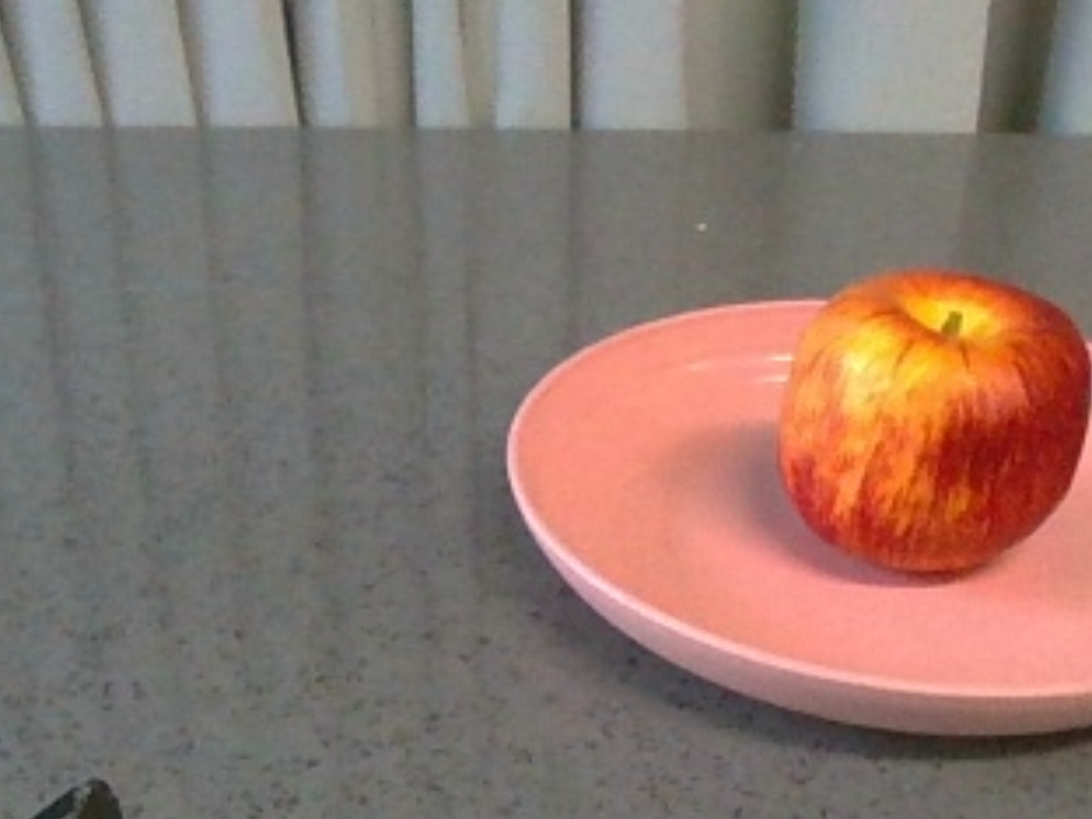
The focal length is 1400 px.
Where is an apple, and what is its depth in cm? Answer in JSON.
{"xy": [939, 414], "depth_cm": 30.1}
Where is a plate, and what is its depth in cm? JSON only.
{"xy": [656, 467], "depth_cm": 37.4}
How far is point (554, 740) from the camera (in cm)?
28.6
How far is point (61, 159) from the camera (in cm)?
66.0
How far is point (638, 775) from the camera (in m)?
0.28
